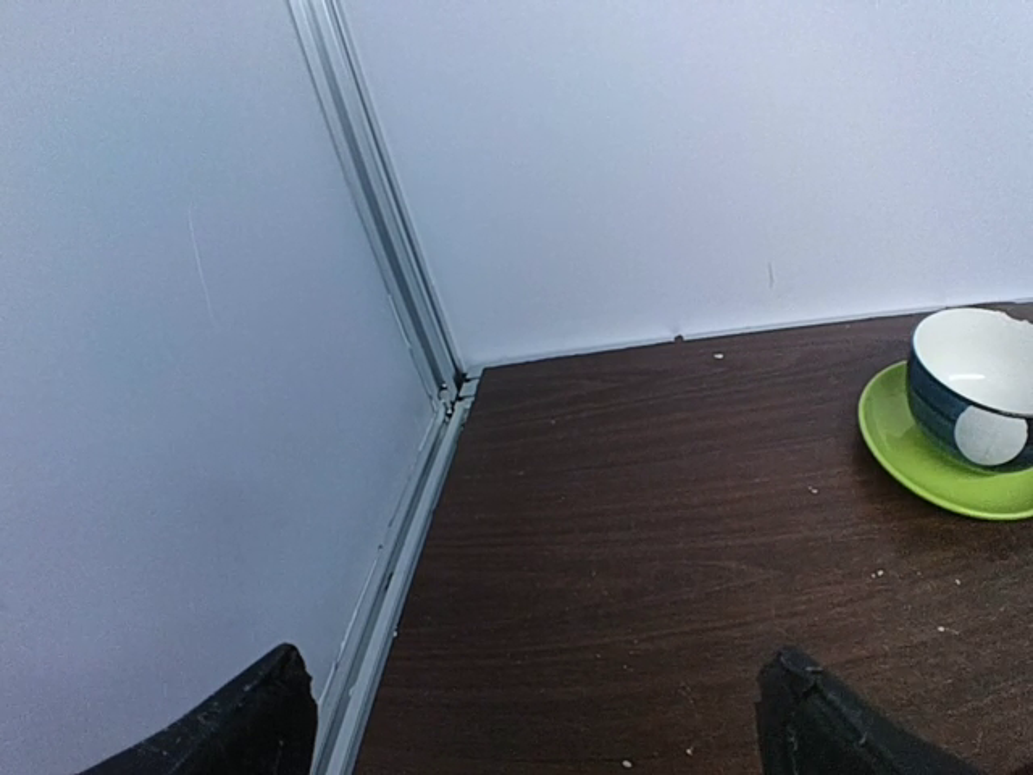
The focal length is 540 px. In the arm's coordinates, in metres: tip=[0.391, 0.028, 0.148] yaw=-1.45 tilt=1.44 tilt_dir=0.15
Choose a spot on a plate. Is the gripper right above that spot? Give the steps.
Plate: at (966, 491)
Where the gripper would land: below the picture
Error right in the picture ≈ 0.214 m
Error up in the picture ≈ 0.120 m
Picture right, in the arm's axes = (cos(yaw), sin(yaw)) = (cos(-1.45), sin(-1.45)) = (0.121, -0.993)
Picture up, in the arm's axes = (-sin(yaw), cos(yaw)) = (0.993, 0.121)
Move = error right × picture right + error up × picture up = 0.214 × (0.121, -0.993) + 0.120 × (0.993, 0.121) = (0.145, -0.198) m
Goal = tip + move = (0.391, 0.028) + (0.145, -0.198) = (0.536, -0.170) m
Distance to move = √(0.145² + (-0.198)²) = 0.245 m
Lined up (within 0.02 m)? 0.245 ≥ 0.02, so no
